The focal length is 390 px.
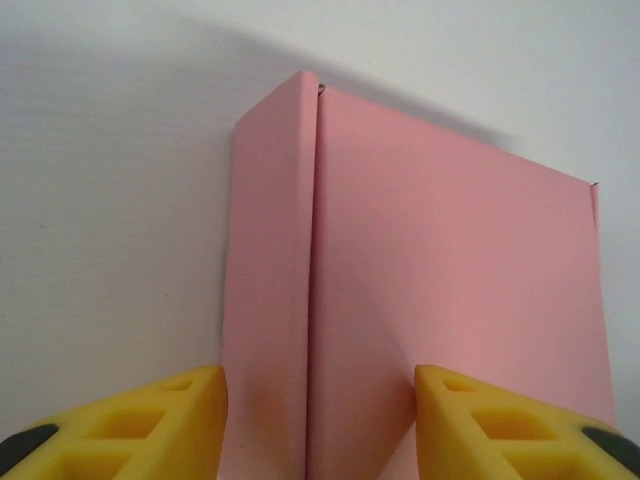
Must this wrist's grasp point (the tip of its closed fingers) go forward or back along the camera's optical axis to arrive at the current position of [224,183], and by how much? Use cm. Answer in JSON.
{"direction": "forward", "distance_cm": 2.7}

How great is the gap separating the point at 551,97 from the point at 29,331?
11.28 inches

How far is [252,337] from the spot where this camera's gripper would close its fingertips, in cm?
2.1

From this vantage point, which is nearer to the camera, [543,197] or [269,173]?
[269,173]

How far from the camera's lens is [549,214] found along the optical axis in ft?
0.458

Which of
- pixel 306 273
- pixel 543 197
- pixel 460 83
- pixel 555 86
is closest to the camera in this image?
pixel 306 273

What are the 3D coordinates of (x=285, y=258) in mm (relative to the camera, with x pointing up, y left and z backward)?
(-4, 7, -86)

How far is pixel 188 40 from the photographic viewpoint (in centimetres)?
11.5

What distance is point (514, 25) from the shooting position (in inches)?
8.72

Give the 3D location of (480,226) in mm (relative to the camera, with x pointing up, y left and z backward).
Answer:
(4, -49, -117)

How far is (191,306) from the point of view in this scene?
0.371 feet

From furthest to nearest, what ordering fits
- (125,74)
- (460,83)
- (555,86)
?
(555,86), (460,83), (125,74)

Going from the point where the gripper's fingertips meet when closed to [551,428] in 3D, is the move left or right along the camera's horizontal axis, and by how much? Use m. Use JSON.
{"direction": "right", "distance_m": 0.036}

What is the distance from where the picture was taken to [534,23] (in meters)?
0.235

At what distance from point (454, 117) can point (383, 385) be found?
0.144 metres

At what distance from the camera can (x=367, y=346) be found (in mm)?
87

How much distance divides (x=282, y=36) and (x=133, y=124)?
0.061 meters

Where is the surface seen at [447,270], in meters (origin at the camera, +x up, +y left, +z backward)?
(-0.008, -0.035, -0.106)

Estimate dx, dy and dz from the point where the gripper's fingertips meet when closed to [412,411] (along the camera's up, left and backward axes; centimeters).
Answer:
(-0.6, -2.1, 0.0)

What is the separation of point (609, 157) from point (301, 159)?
308 millimetres

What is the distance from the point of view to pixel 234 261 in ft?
0.359

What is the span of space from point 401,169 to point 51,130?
87 millimetres

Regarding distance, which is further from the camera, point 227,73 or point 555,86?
point 555,86

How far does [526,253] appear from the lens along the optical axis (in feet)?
0.423

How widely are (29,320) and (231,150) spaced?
69mm

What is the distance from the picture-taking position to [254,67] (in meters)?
0.127

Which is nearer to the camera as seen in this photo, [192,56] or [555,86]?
[192,56]
